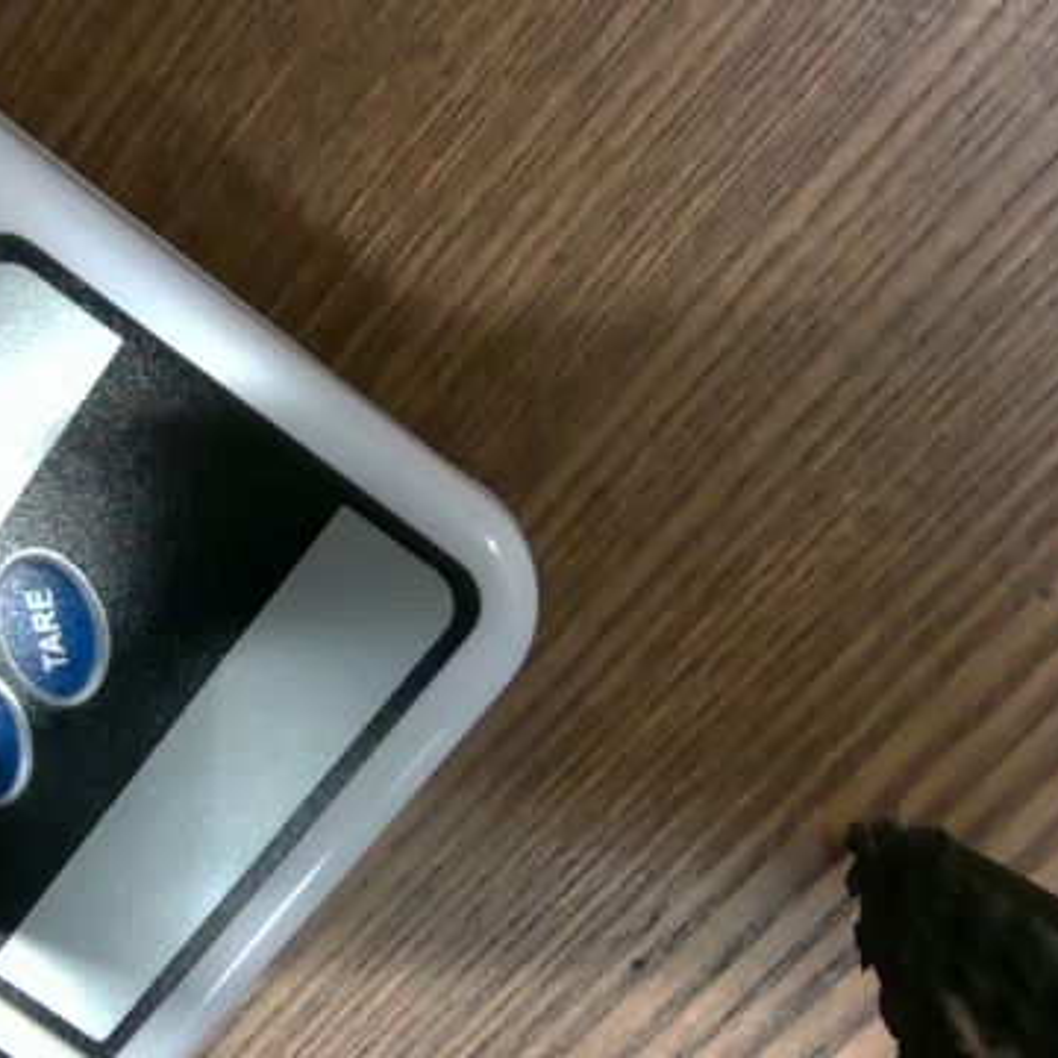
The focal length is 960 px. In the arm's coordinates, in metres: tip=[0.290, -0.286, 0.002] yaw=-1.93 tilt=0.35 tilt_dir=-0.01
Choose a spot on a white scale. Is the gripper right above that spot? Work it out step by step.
White scale: at (383, 630)
Where the gripper would land: (447, 811)
Error right in the picture ≈ -0.004 m
Error up in the picture ≈ 0.025 m
Picture right, in the arm's axes = (cos(yaw), sin(yaw)) = (cos(-1.93), sin(-1.93)) = (-0.352, -0.936)
Picture up, in the arm's axes = (-sin(yaw), cos(yaw)) = (0.936, -0.352)
Move = error right * picture right + error up * picture up = -0.004 * (-0.352, -0.936) + 0.025 * (0.936, -0.352) = (0.025, -0.005) m
Goal = tip + move = (0.290, -0.286) + (0.025, -0.005) = (0.315, -0.291) m
Length of the move = sqrt(0.025^2 + (-0.005)^2) = 0.025 m
Lined up (within 0.02 m)? 0.025 >= 0.02, so no
